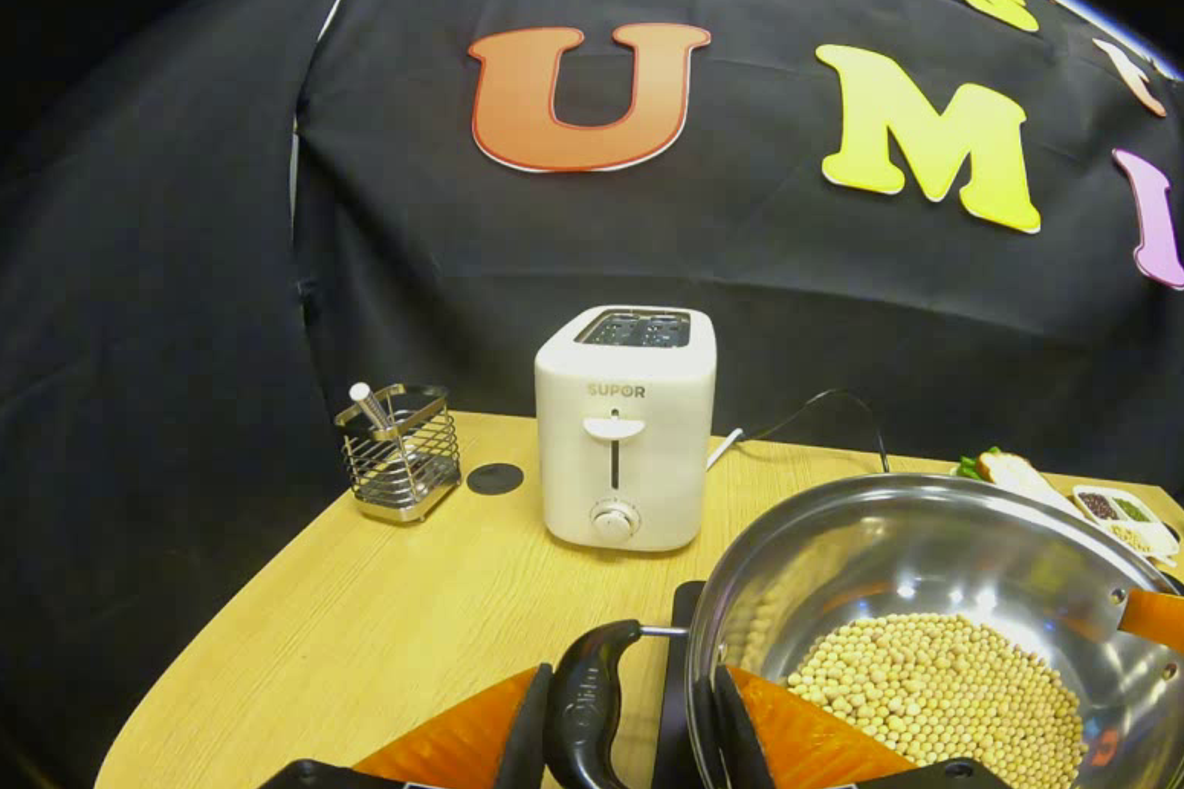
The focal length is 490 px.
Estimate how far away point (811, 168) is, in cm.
47.4
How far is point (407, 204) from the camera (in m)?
0.48
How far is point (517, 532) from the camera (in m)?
0.36
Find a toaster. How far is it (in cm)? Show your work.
Pixel: (628, 358)
Edge pixels: (539, 425), (710, 431)
Size in pixels = √((710 - 539)² + (431 - 425)²) = 171 px
Physical size ≈ 10.9 cm
Depth = focal length · physical size / size in pixels = 490 · 10.9 / 171 = 31.2 cm
